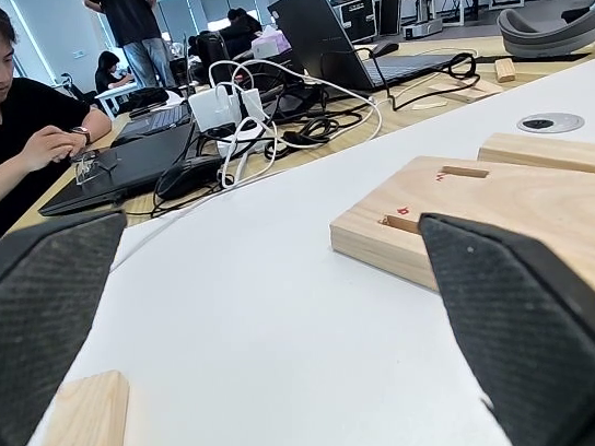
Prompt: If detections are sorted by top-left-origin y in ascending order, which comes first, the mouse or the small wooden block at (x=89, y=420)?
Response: The mouse.

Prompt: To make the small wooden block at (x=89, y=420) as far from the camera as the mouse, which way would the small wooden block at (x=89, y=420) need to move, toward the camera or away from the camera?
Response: Away from the camera.

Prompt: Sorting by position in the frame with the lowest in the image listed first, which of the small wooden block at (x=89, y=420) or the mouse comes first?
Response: The small wooden block.

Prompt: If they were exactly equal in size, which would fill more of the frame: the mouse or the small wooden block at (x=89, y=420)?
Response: The small wooden block.

